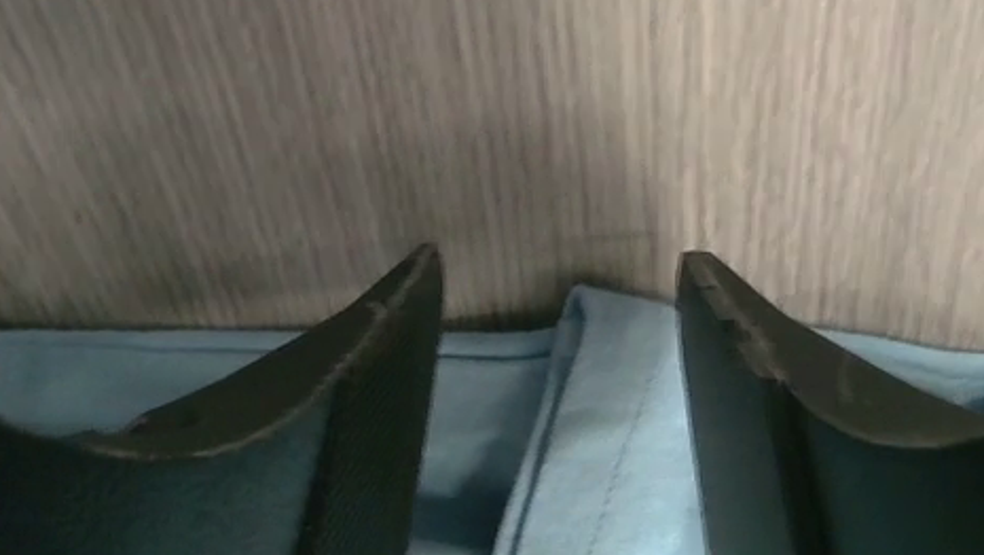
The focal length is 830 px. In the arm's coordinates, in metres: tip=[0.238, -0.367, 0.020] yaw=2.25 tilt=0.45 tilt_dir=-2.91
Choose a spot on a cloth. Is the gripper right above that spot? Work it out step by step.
Cloth: at (555, 551)
Going straight down, the gripper lands at: (558, 244)
Error right in the image ≈ -0.004 m
Error up in the image ≈ -0.064 m
Image right, in the arm's axes = (cos(yaw), sin(yaw)) = (cos(2.25), sin(2.25)) = (-0.628, 0.778)
Image up, in the arm's axes = (-sin(yaw), cos(yaw)) = (-0.778, -0.628)
Move = error right × image right + error up × image up = -0.004 × (-0.628, 0.778) + (-0.064) × (-0.778, -0.628) = (0.052, 0.037) m
New position = tip + move = (0.238, -0.367) + (0.052, 0.037) = (0.290, -0.330) m
Length of the move = √(0.052² + 0.037²) = 0.064 m
Lined up (within 0.02 m)? 0.064 ≥ 0.02, so no
